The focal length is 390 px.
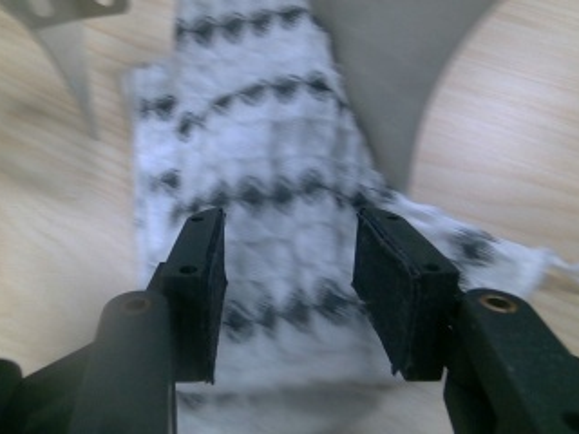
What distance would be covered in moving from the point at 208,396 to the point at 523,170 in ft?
0.51

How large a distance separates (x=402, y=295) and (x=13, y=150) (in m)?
0.17

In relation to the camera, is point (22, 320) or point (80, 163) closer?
point (22, 320)

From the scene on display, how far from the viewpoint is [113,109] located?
172 mm

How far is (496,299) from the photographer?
2.83 inches

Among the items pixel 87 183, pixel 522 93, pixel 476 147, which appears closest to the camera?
pixel 87 183

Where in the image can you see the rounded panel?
[397, 73]

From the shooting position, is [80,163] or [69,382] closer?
[69,382]

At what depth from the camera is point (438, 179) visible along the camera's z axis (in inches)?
6.57

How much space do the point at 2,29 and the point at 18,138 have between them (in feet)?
0.27

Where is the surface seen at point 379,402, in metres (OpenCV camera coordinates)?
(0.025, 0.052, 0.113)

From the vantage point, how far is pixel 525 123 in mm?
188

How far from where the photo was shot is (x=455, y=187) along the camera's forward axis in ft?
0.54

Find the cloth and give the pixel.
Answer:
[272,170]

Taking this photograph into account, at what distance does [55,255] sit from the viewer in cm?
13.5

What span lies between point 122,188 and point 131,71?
0.220 feet

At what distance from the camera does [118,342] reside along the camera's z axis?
2.28 inches

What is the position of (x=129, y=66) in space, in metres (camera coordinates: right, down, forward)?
(-0.079, -0.075, 0.187)

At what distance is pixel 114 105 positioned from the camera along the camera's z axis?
173 mm
